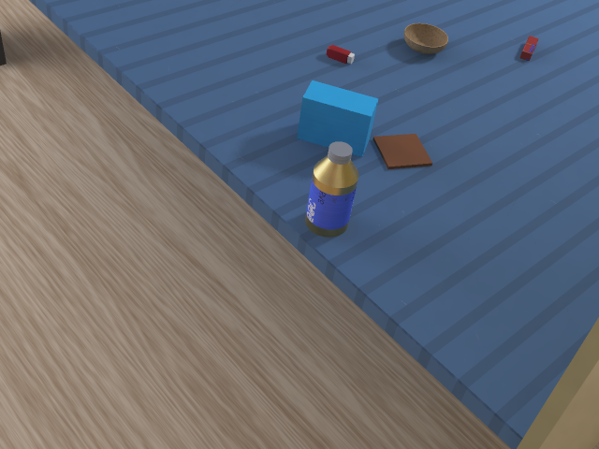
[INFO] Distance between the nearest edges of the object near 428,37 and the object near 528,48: 150 mm
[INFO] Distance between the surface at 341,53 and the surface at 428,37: 203 mm
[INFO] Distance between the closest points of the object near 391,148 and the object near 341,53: 204 mm
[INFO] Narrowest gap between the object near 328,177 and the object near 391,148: 128 mm
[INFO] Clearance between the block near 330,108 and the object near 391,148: 5 mm
